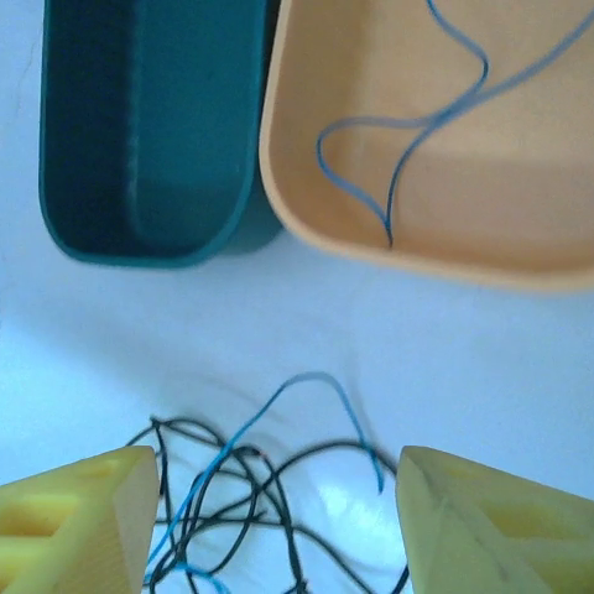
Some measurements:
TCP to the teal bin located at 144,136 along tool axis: 28 cm
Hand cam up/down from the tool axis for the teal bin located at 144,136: up
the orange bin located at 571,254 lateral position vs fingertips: right: 12 cm
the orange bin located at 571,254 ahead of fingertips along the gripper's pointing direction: 12 cm
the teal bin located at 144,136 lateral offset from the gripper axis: left: 9 cm
